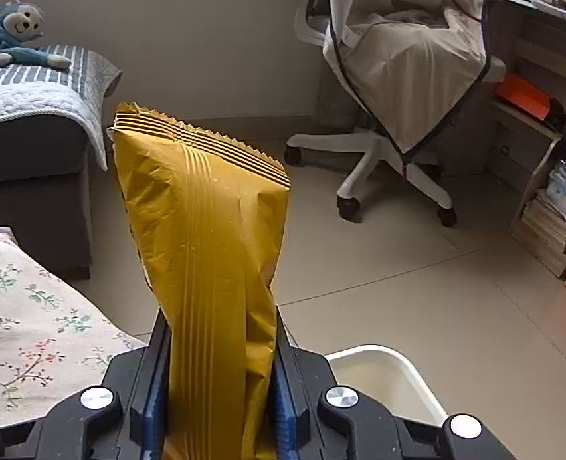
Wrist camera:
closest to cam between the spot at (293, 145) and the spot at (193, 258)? the spot at (193, 258)
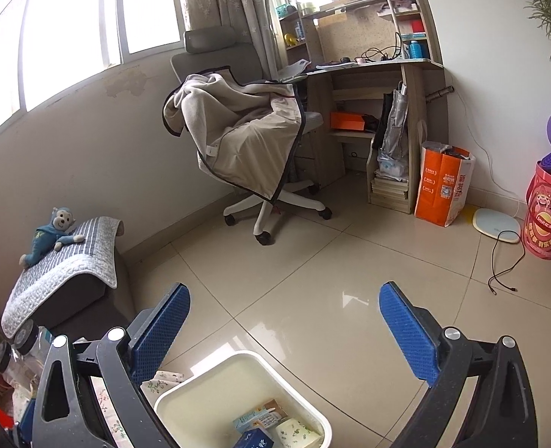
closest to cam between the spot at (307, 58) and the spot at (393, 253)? the spot at (393, 253)
